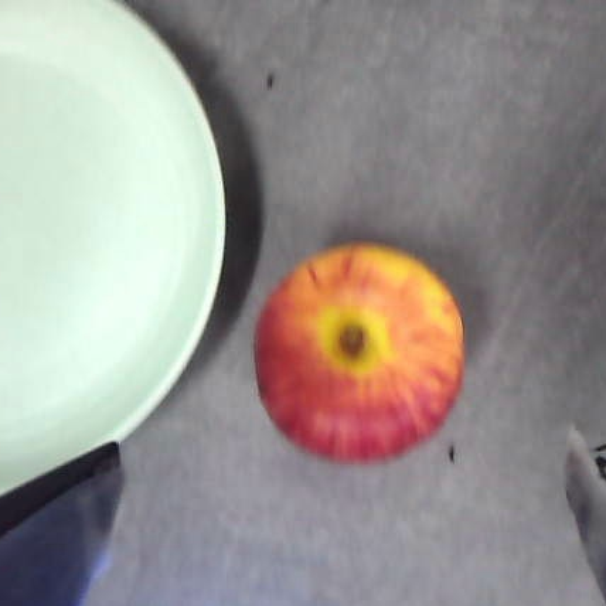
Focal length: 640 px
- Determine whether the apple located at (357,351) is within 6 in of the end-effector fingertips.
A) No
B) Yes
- B
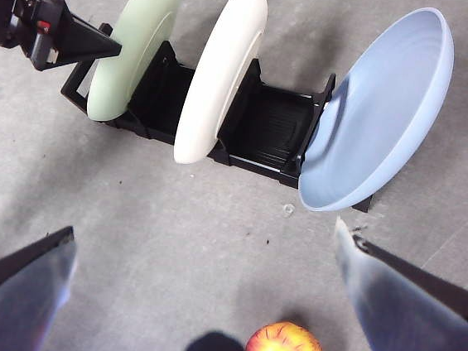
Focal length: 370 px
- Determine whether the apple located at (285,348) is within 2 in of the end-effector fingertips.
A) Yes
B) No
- B
